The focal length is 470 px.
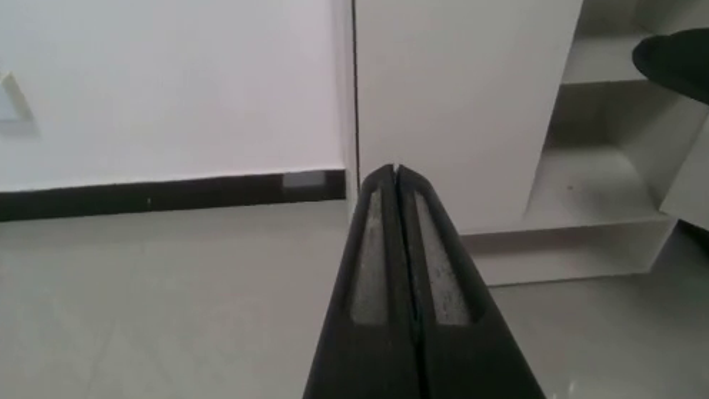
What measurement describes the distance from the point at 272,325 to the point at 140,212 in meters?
0.311

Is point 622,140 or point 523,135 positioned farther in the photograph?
point 622,140

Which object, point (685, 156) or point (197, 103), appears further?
point (197, 103)

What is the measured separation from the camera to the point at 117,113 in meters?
0.657

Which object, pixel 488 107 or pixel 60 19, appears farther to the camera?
pixel 60 19

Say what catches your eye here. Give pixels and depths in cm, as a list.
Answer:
- cabinet (458, 67): 42.8 cm

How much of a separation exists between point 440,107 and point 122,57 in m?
0.436

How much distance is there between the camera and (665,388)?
0.558 m

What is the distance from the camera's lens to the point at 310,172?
0.741 metres

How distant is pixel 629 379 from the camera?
1.857 feet

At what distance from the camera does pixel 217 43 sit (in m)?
0.612

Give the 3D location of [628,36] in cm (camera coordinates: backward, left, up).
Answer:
(-59.2, -35.5, 21.2)

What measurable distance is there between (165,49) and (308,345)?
17.01 inches

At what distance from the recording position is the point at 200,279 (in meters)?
0.663

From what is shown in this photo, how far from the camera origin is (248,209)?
0.749 metres

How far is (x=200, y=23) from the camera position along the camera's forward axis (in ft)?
1.951

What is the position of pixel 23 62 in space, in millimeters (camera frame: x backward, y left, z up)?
(-602, 437, 181)

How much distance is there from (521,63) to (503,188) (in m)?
0.151
